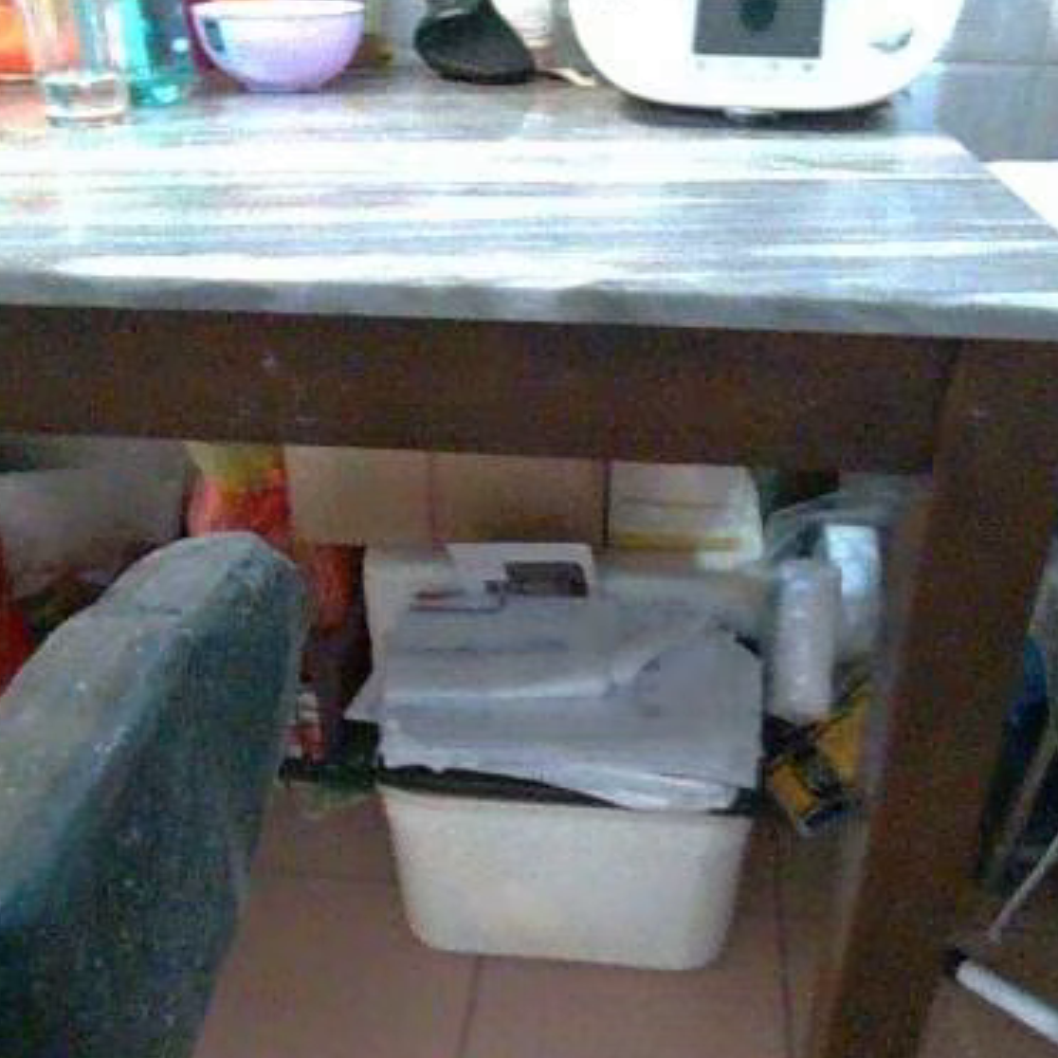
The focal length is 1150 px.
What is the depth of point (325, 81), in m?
0.91
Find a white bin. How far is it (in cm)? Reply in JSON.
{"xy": [521, 880], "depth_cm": 94.8}
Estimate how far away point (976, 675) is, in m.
0.57
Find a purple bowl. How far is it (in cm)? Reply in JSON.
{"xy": [268, 41], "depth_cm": 86.5}
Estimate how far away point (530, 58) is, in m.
0.94
